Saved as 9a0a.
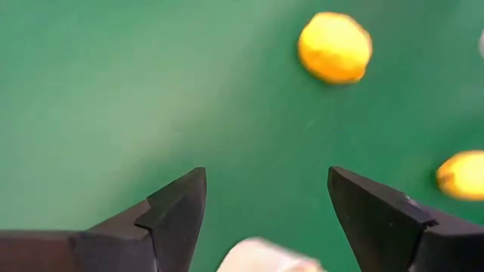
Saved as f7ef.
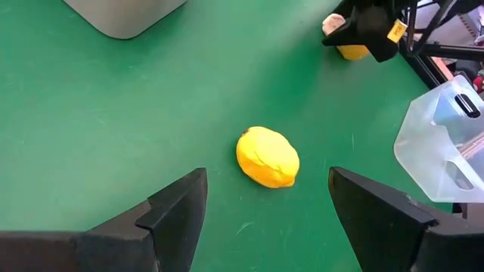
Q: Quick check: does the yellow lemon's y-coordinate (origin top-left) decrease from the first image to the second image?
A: No
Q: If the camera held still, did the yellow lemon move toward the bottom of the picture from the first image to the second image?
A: Yes
